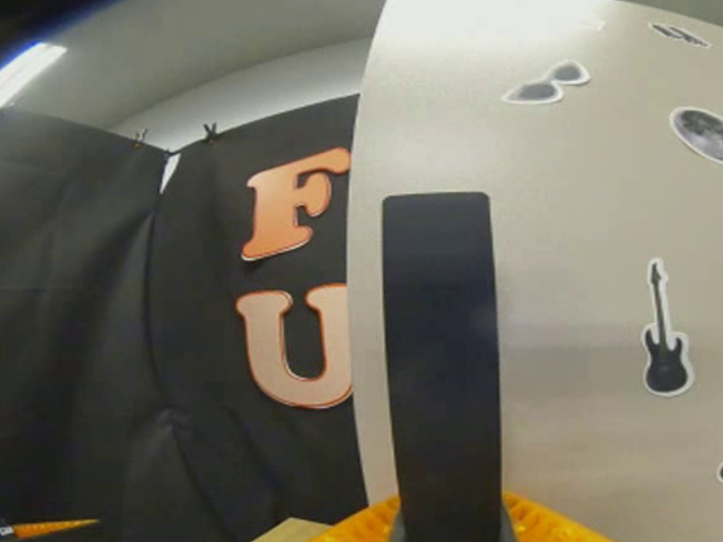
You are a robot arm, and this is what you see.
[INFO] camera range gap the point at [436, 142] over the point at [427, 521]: 0.08 m
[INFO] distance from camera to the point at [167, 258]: 0.96 m
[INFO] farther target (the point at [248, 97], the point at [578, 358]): the point at [248, 97]
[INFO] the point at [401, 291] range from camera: 0.12 m
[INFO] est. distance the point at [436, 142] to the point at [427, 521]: 0.18 m
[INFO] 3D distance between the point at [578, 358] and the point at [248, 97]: 1.86 m
